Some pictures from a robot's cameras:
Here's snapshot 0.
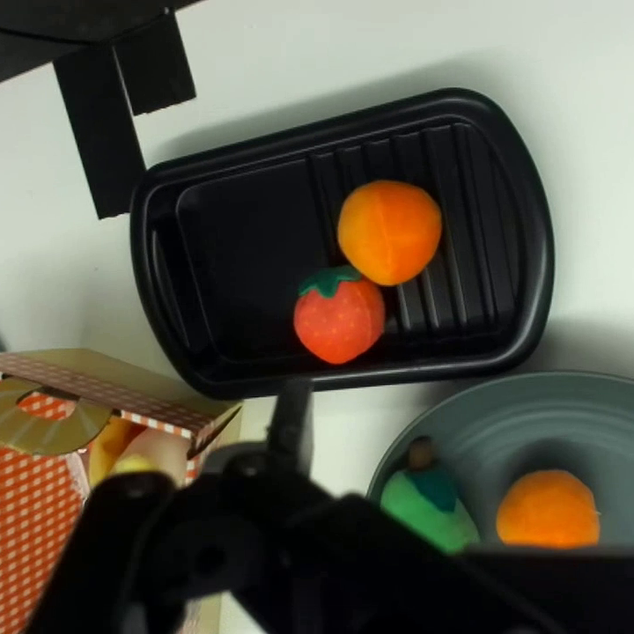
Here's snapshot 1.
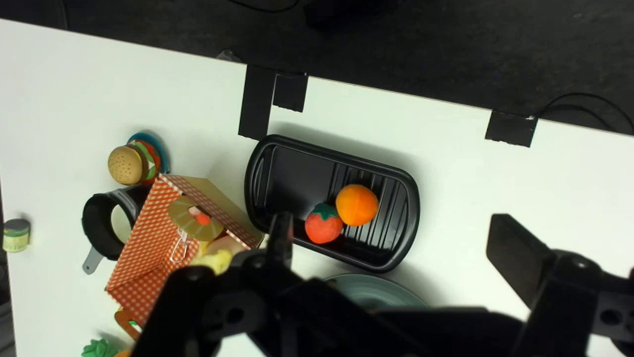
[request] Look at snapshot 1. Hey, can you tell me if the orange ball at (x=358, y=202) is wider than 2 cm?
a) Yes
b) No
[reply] a) Yes
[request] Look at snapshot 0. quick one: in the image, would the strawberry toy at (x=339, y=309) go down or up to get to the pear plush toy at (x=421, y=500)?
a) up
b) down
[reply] b) down
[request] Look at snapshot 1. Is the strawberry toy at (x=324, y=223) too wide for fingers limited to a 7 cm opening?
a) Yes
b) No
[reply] b) No
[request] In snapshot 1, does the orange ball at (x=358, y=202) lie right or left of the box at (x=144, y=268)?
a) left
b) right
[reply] b) right
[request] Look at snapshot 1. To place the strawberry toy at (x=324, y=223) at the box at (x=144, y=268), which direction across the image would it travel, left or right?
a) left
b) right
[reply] a) left
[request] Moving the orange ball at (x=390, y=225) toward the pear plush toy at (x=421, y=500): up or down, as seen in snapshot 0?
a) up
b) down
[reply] b) down
